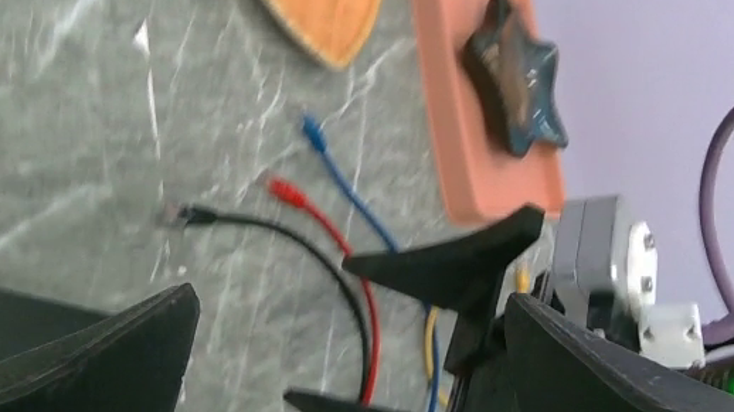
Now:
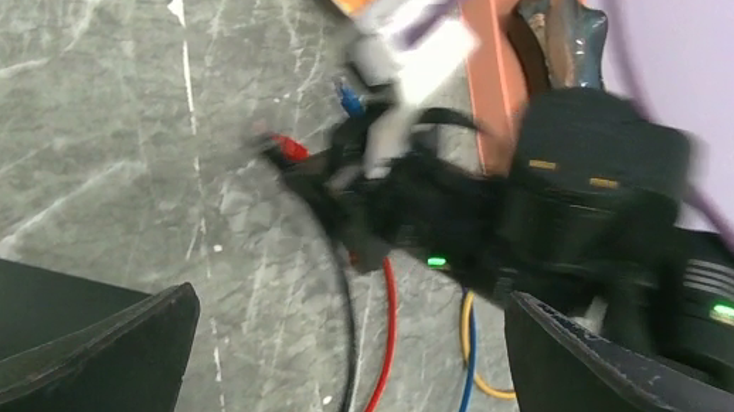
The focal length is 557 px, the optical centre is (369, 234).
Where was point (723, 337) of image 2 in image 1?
moved
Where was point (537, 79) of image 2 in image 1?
[492, 108]
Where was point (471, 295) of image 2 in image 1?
[433, 315]
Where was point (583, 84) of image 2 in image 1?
[536, 111]
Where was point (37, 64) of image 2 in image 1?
[3, 92]
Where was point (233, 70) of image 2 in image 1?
[196, 98]
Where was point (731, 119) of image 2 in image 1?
[676, 144]
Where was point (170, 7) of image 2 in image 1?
[136, 38]
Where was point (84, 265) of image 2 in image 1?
[48, 287]
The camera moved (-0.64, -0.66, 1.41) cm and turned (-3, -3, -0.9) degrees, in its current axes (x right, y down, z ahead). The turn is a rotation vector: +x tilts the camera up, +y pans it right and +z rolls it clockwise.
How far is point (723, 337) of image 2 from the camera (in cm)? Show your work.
Match in image 1: it moved, so can't triangulate
Depth by eye ≈ 22.3 cm
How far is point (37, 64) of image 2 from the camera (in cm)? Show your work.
Match in image 1: (3, 92)
Lens distortion: small
With the camera's turn undone = (3, 92) rotated by (3, 3, 0.9) degrees = (41, 60)
Shift in x = 41 − 37 = 4 px, too small to triangulate
Depth by eye ≈ 30.4 cm
